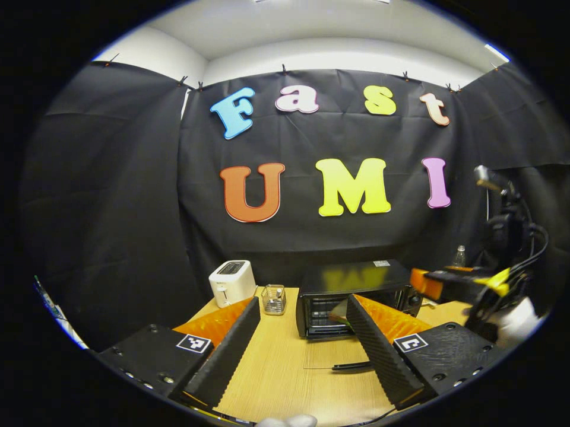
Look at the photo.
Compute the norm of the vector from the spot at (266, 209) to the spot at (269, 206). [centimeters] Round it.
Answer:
It's about 2 cm.
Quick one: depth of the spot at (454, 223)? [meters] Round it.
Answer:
The depth is 0.72 m.
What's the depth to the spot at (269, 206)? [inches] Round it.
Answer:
34 in from the camera.
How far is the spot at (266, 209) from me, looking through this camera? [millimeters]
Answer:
That's 869 mm.
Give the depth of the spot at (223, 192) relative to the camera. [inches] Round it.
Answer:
36 in.
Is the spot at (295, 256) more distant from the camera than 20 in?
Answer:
yes
